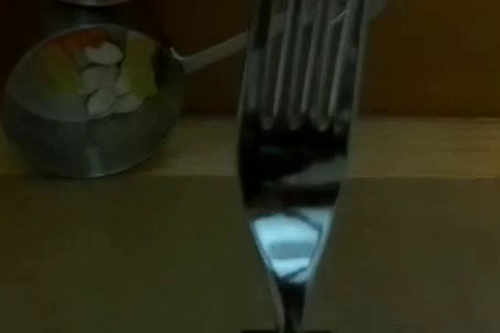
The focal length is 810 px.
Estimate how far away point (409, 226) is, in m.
0.416
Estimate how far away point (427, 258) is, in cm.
40.3
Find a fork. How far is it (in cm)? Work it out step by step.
Position in the image: (300, 96)
Edges: (240, 116), (349, 131)
Size in the image = sqrt((349 - 240)^2 + (131 - 116)^2) = 110 px
True size ≈ 2.1 cm
Depth = focal length * true size / size in the image = 810 * 2.1 / 110 = 15.5 cm
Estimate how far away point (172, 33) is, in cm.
38.8
